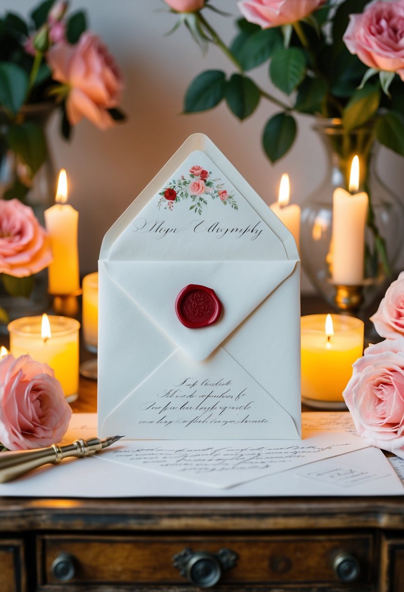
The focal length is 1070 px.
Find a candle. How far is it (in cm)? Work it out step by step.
Location: (349, 231)
Endpoints: (346, 284), (355, 156)
Size in the image = sqrt((355 - 346)**2 + (284 - 156)**2) = 128 px
True size ~ 10.0 cm
Depth = focal length * true size / size in the image = 1070 * 10.0 / 128 = 83.6 cm
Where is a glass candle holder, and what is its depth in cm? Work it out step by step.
Location: (328, 358)
Endpoints: (320, 407), (336, 314)
Size in the image = sqrt((336 - 320)**2 + (407 - 314)**2) = 94 px
True size ~ 6.6 cm
Depth = focal length * true size / size in the image = 1070 * 6.6 / 94 = 75.1 cm
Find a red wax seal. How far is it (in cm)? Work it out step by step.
Location: (197, 306)
Endpoints: (176, 299), (220, 314)
Size in the image = sqrt((220 - 176)**2 + (314 - 299)**2) = 46 px
True size ~ 3.0 cm
Depth = focal length * true size / size in the image = 1070 * 3.0 / 46 = 69.8 cm
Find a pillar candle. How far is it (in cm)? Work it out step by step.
Location: (63, 242)
Endpoints: (61, 170), (65, 293)
Size in the image = sqrt((65 - 61)**2 + (293 - 170)**2) = 123 px
True size ~ 9.6 cm
Depth = focal length * true size / size in the image = 1070 * 9.6 / 123 = 83.5 cm
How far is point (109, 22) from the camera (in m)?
0.993
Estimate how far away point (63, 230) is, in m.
0.823
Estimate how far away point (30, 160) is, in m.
0.905
